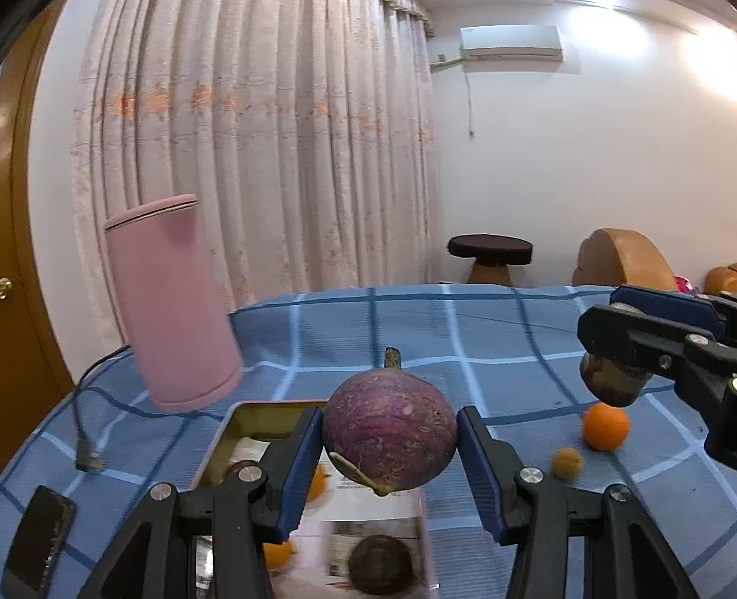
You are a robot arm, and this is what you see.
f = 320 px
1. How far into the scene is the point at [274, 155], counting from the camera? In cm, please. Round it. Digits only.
112
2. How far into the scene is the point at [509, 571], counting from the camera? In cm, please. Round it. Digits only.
12
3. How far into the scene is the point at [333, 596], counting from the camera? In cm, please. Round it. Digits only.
12
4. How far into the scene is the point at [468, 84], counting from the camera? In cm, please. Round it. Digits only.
209
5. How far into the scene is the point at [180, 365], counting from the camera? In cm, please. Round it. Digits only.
29
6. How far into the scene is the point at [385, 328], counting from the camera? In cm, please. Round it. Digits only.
40
